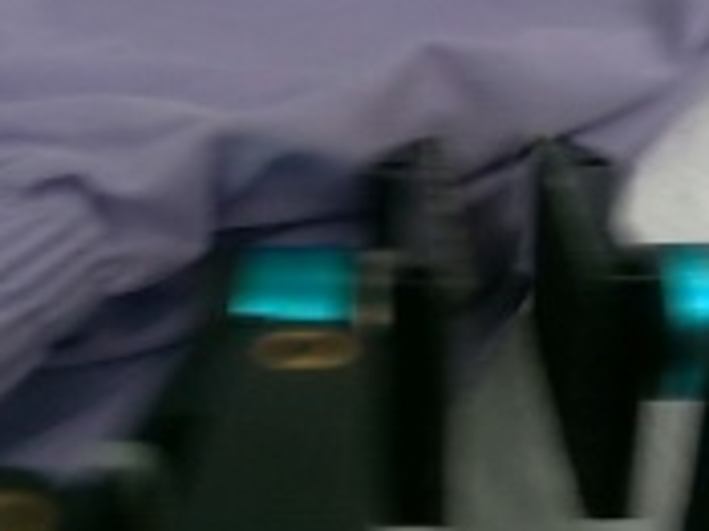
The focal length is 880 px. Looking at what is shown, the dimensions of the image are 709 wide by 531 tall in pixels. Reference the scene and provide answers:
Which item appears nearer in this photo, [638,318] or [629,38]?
[638,318]

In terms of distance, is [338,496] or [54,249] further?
[54,249]

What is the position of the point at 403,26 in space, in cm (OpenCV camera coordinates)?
(0.6, -3.1, 11.3)

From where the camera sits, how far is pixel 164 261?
0.090 m

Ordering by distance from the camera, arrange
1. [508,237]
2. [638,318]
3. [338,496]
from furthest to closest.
[508,237] → [638,318] → [338,496]

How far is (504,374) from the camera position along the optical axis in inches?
3.99

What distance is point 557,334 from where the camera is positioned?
8.7 cm

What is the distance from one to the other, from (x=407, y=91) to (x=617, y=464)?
47mm

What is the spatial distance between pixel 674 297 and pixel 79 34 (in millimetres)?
81

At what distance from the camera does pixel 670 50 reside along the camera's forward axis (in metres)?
0.104

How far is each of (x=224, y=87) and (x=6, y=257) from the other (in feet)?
0.111

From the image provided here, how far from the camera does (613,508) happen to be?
0.082m

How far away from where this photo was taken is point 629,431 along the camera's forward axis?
3.13 inches

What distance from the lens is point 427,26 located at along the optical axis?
0.366 feet

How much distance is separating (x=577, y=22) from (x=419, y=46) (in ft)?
0.068

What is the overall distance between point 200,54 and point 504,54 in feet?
0.127

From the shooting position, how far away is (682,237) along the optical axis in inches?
4.51

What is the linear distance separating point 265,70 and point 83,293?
3.9cm

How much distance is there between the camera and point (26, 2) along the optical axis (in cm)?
11.7

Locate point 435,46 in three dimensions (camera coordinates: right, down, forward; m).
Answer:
(0.010, -0.025, 0.102)

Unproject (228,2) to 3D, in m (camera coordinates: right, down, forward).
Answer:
(-0.017, -0.035, 0.119)

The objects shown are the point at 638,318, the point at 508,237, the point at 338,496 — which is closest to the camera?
the point at 338,496
